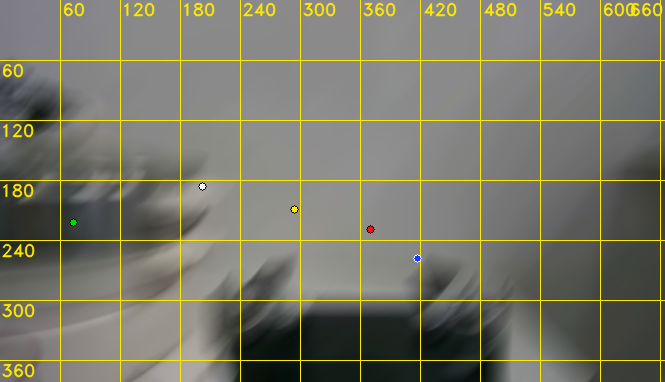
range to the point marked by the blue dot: 69.1 centimetres
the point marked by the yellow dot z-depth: 70.3 centimetres
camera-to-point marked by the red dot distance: 69.3 centimetres
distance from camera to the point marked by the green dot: 28.4 centimetres
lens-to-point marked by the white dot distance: 71.5 centimetres
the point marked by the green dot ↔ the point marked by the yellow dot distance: 44.0 centimetres
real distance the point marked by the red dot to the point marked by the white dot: 35.9 centimetres
